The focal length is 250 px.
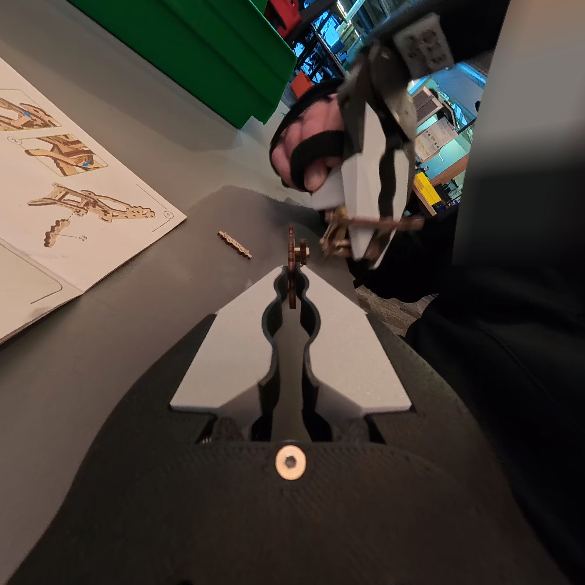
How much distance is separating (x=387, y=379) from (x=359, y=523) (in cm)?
3.5

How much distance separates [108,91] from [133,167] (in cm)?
7.6

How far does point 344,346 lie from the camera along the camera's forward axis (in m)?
0.08

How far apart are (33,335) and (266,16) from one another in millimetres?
2459

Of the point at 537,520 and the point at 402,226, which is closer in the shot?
the point at 402,226

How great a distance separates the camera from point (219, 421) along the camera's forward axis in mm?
60

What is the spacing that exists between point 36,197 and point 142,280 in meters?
0.06

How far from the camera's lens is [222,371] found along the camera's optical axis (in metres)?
0.07

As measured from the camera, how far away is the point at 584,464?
6.04 inches

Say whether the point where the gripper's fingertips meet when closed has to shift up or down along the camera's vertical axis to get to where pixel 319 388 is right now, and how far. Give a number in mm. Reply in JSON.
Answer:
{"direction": "down", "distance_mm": 42}

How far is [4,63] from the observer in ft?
0.46

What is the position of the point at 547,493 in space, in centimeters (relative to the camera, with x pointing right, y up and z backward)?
(17.2, -13.5, -16.5)

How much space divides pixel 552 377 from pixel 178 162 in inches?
13.10

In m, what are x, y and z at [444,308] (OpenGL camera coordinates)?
(0.183, -0.019, -0.297)

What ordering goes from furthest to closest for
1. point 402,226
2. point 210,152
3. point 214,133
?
point 214,133
point 210,152
point 402,226

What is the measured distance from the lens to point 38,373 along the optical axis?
94 millimetres

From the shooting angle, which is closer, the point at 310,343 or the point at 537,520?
the point at 310,343

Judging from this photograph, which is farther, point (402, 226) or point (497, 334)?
point (497, 334)

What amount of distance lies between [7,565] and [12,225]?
0.12m

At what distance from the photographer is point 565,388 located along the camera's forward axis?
0.17 metres

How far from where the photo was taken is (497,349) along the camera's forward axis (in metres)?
0.21

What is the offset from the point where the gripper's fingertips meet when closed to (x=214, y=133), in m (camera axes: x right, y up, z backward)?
(-0.086, 0.160, -0.119)

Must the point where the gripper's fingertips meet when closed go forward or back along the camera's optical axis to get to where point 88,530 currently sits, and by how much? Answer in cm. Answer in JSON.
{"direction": "back", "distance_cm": 11.1}

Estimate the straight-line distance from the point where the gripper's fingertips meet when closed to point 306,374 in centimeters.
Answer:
8.7

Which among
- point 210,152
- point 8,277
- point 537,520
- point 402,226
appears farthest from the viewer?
point 210,152

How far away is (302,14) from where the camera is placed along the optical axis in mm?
1796

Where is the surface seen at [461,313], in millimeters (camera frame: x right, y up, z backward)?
(185, -22, -268)
